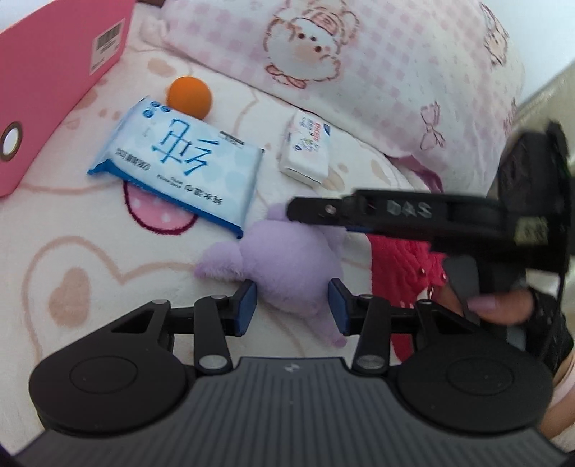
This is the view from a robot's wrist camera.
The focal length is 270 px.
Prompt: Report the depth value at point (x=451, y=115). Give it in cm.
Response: The depth is 34.1 cm.

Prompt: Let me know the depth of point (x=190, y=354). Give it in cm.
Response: Close to 12.9 cm.

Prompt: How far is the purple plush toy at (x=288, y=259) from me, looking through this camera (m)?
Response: Its depth is about 0.150 m.

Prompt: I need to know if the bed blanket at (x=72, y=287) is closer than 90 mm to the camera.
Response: nope

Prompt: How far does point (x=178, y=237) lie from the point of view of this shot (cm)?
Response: I'd say 16.6 cm.

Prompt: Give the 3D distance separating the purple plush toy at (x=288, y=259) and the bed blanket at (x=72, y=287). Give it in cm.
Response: Approximately 13.1 cm.

